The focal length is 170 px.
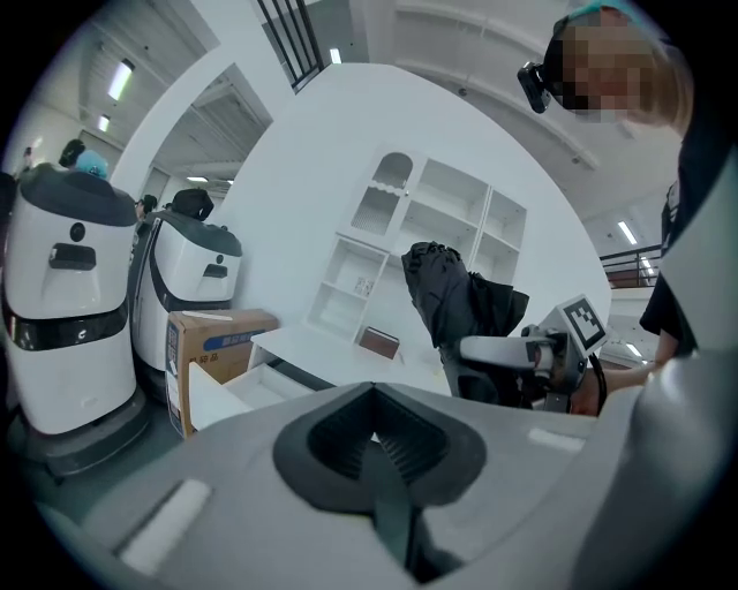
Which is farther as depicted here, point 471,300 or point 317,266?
point 317,266

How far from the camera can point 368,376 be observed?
23.76 inches

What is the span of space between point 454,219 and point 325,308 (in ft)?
3.03

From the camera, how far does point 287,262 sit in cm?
113.0

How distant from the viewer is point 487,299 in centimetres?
16.4

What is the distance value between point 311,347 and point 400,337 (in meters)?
0.58

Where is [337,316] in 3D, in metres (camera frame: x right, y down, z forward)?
(-0.208, 0.126, 1.088)

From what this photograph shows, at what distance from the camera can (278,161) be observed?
3.810 ft

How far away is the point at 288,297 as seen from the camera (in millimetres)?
1126

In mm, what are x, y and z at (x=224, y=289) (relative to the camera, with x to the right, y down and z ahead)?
(-892, -42, 884)

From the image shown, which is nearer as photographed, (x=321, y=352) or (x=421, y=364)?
(x=321, y=352)

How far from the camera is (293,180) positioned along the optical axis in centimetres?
114.1

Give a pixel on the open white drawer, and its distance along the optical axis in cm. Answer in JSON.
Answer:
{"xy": [236, 387], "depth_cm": 43.3}

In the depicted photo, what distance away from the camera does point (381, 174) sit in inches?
32.90

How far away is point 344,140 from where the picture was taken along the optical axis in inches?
43.88

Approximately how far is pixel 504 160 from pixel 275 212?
1901 mm

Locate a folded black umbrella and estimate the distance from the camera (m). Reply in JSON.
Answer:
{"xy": [457, 305], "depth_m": 0.175}

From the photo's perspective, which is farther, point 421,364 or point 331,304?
point 331,304

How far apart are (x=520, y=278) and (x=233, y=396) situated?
5.071ft
